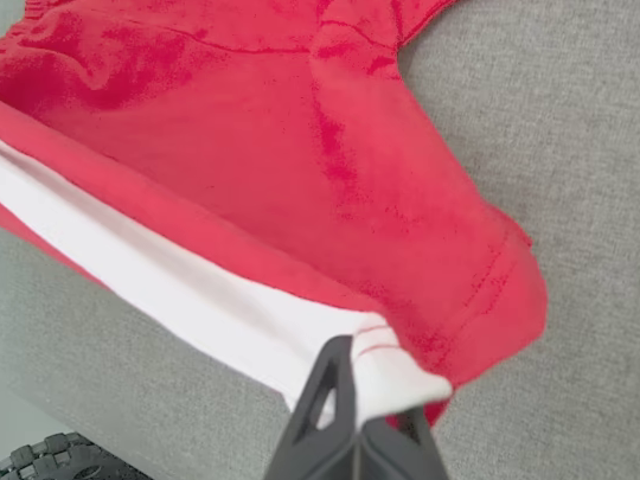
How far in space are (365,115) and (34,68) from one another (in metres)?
0.163

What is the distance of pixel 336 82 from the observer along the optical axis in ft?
0.883

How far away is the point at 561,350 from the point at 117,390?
0.741 ft

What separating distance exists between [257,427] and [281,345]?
0.145 m

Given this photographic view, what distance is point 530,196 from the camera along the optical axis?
239 mm

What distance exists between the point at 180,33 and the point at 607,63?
0.198 meters

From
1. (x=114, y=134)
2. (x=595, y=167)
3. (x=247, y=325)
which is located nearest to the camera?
(x=247, y=325)

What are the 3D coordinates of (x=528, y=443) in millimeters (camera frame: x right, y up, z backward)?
(81, -80, -215)

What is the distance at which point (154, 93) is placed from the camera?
0.302 m

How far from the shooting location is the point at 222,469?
26.9 cm

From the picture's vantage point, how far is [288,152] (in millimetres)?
271

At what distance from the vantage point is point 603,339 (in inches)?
8.26

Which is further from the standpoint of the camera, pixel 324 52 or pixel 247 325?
pixel 324 52

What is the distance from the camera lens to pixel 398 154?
0.246 m

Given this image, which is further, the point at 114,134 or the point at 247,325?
the point at 114,134

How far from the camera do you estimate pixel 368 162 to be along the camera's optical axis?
0.252 meters

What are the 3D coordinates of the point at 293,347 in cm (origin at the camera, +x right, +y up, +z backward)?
(-0.7, -2.6, -13.6)

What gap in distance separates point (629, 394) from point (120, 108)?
10.41 inches

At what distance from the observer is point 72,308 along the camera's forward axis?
1.100ft

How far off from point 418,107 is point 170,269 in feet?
0.484

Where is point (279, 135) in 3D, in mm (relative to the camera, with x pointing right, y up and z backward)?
(-19, 47, -276)

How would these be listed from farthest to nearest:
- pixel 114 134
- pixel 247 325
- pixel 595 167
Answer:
1. pixel 114 134
2. pixel 595 167
3. pixel 247 325

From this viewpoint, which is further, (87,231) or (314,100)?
(314,100)
